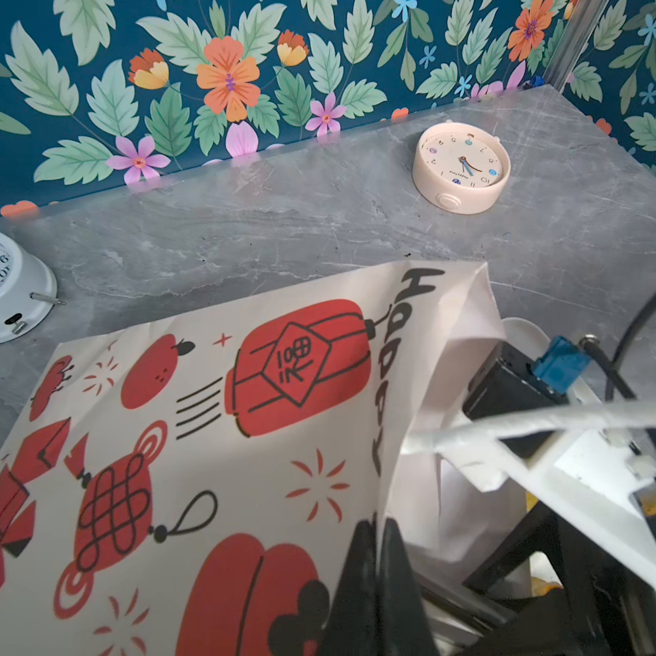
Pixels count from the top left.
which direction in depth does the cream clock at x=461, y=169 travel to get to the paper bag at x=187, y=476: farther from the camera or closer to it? Closer.
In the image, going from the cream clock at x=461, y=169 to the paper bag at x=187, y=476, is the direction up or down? Down.
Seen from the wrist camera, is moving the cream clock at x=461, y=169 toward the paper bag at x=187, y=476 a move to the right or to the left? Left.
